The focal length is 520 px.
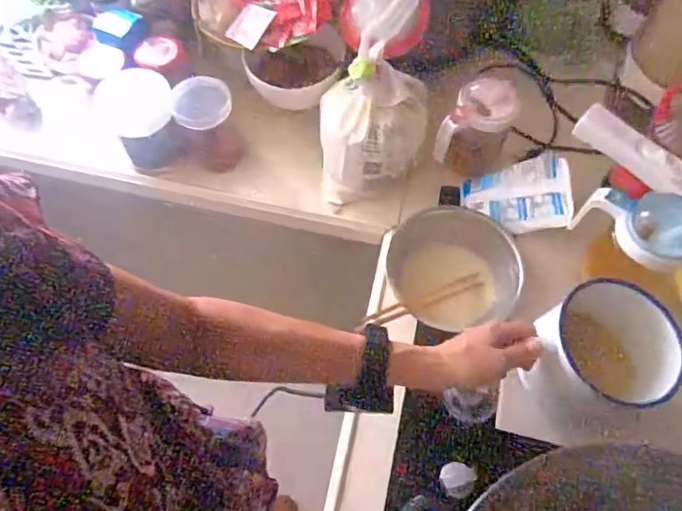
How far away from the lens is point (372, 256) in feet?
2.514

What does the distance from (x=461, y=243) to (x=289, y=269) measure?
27.0cm

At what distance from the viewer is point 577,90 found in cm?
78.7

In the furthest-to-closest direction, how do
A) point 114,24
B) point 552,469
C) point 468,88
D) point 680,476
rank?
point 114,24, point 468,88, point 552,469, point 680,476

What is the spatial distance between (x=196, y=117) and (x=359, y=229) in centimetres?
27.2

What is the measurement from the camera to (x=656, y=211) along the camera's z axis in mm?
544

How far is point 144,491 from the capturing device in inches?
15.66

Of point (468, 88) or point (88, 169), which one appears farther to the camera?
point (88, 169)

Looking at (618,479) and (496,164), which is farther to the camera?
(496,164)

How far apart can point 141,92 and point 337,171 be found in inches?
11.34

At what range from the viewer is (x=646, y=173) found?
0.630 metres

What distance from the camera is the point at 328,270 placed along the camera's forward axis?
79.8 centimetres

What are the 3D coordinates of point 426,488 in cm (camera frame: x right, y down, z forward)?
(9.6, 26.2, 58.6)

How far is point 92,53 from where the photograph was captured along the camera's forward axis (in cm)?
76.6

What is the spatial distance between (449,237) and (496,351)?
0.839ft

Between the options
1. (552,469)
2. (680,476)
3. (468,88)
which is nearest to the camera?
(680,476)

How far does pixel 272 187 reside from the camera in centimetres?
78.9

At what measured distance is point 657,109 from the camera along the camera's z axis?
0.729 meters

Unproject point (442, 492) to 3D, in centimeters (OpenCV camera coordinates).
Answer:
(11.3, 26.4, 58.1)

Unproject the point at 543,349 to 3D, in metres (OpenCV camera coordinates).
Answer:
(0.197, 0.091, 0.507)

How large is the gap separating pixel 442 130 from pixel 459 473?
0.424 m

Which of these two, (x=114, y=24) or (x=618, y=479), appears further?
(x=114, y=24)

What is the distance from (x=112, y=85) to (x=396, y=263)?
1.554ft
